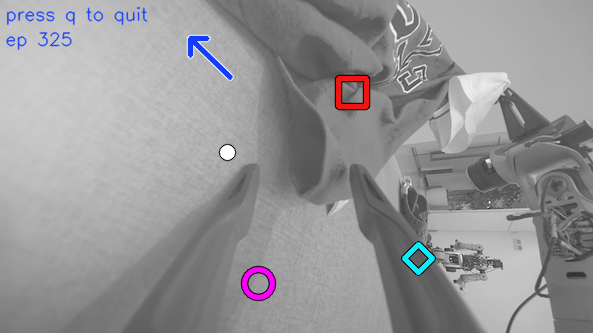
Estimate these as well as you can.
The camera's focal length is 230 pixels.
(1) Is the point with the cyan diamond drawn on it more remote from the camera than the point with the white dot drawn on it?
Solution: No
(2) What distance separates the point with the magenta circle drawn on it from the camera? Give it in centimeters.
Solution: 9.7 cm
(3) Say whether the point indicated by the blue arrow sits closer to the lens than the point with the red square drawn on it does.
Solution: Yes
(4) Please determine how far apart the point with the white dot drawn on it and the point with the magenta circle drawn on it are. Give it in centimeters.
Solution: 5.8 cm
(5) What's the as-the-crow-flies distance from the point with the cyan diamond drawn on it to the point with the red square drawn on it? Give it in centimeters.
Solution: 9.4 cm
